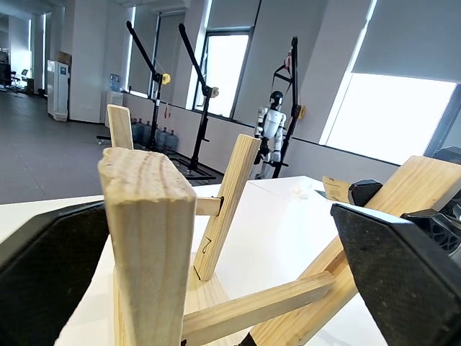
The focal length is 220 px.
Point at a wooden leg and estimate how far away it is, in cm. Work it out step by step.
Location: (149, 198)
Endpoints: (113, 251), (191, 239)
Apparent span = √((191 − 113)² + (251 − 239)²) = 79 px
Physical span ≈ 2.7 cm
Distance from the camera = focal length × physical span / apparent span = 220 × 2.7 / 79 = 7.5 cm
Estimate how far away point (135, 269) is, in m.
0.08
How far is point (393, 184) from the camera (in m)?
0.17
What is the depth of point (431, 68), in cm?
193.0
